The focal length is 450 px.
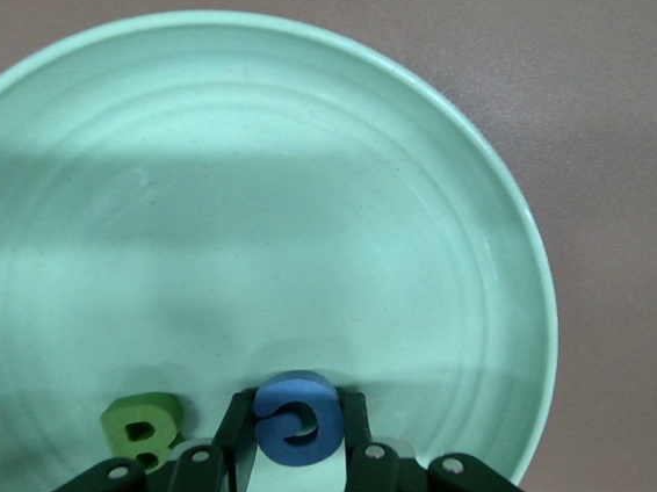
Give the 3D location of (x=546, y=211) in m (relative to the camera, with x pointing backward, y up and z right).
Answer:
(-0.149, 0.011, 0.073)

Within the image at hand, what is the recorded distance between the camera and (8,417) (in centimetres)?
14.7

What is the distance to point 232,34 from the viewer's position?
118mm

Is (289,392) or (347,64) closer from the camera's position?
(347,64)

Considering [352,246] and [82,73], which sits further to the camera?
[352,246]

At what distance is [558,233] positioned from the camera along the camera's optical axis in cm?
15.1

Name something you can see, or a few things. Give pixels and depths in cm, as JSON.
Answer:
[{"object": "mint green plate", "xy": [302, 181], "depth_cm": 14.1}, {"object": "blue letter", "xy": [293, 420], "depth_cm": 14.8}]

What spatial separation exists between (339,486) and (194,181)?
119 mm

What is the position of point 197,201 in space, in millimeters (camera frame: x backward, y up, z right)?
(-142, 14, -41)

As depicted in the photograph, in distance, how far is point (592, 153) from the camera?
147mm

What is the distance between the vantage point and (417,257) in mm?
146

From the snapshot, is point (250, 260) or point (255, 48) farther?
point (250, 260)

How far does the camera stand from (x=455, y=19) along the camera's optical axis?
13.9 centimetres

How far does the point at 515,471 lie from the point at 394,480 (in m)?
0.06

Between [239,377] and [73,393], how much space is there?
0.186ft

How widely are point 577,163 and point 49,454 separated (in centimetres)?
20.4

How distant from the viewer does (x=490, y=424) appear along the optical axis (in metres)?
0.14

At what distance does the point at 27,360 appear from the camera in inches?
5.81
